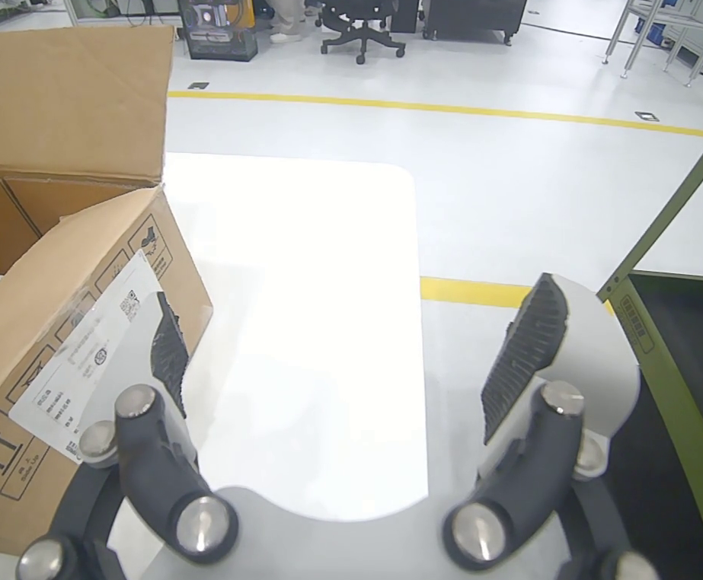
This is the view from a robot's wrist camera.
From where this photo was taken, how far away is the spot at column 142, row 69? 25.7cm
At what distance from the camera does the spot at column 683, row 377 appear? 53.3cm
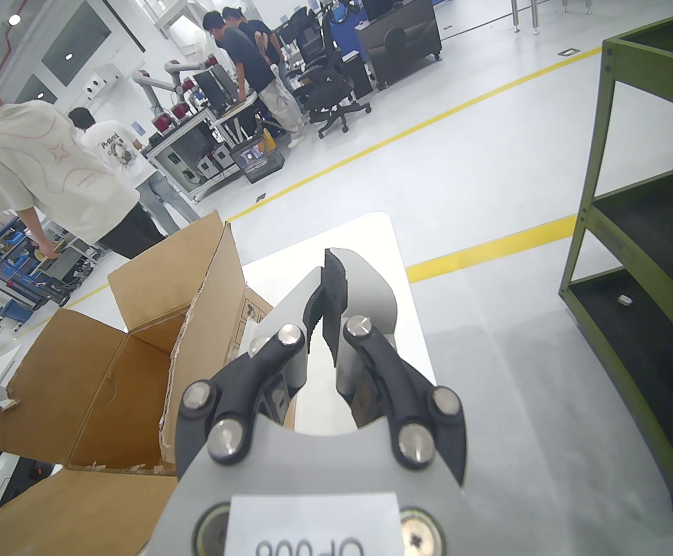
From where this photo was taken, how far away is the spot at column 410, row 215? 131.9cm
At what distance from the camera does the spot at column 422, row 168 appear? 150.8cm
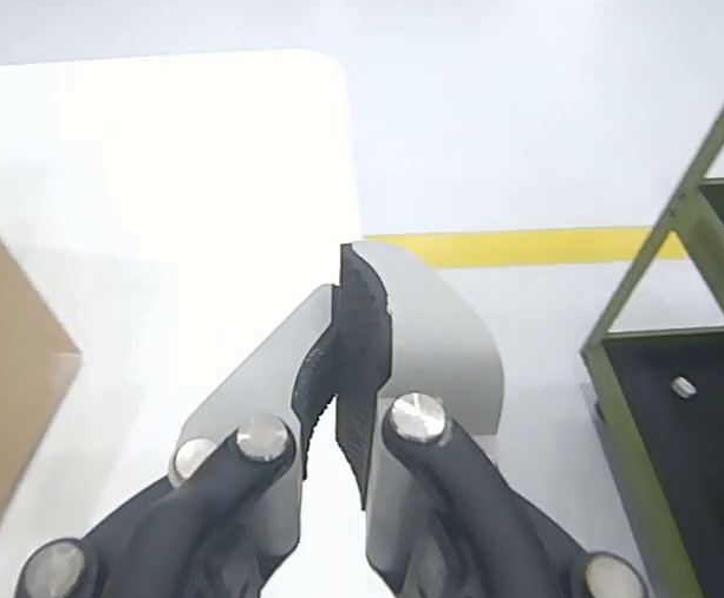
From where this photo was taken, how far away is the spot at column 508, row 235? 124.9cm
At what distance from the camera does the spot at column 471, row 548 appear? 6.9cm
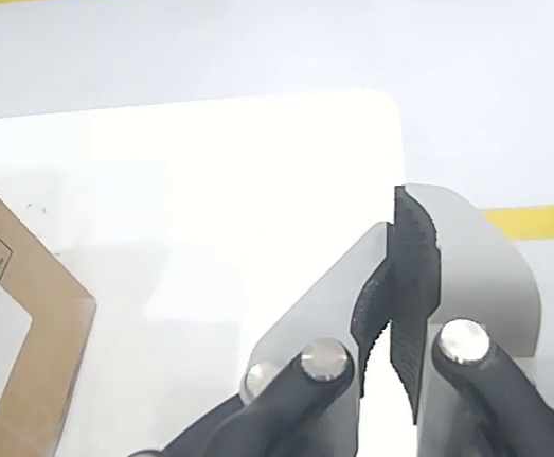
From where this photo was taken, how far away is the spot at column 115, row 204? 53.6cm
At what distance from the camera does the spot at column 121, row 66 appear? 189.9cm
